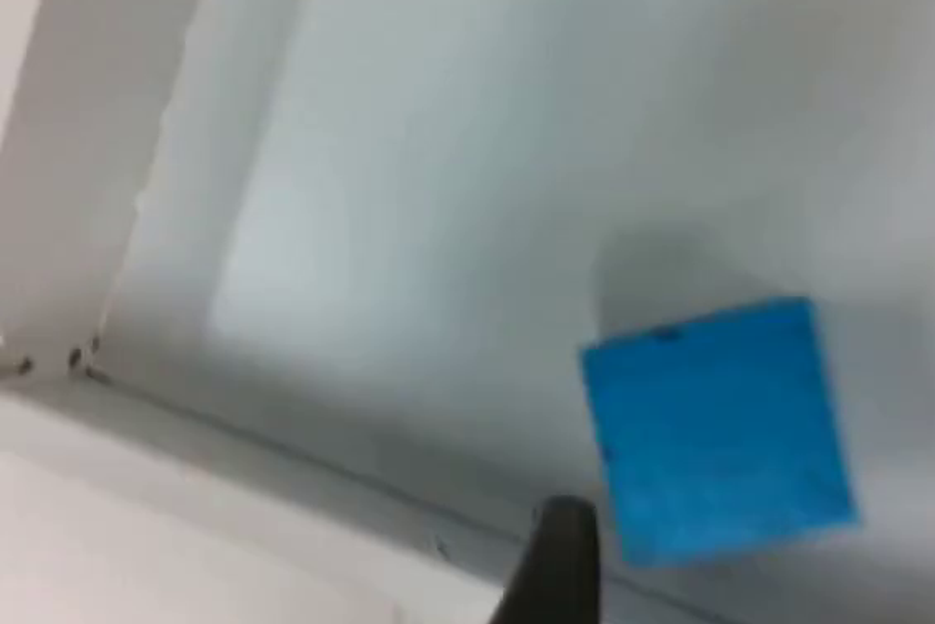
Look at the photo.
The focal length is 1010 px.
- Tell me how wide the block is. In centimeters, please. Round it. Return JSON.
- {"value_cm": 5}
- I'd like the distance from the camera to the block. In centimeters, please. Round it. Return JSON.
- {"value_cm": 21}
